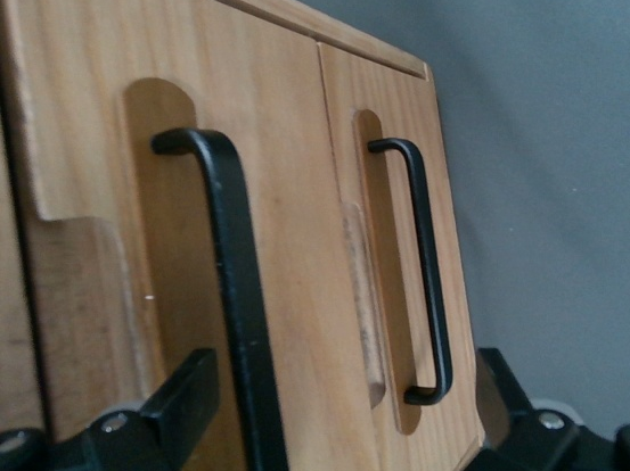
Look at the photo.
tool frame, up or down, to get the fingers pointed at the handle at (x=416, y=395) You'd move down.
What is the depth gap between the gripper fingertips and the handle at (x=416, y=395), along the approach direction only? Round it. Still 11 centimetres.
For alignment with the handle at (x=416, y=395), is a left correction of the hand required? Nope
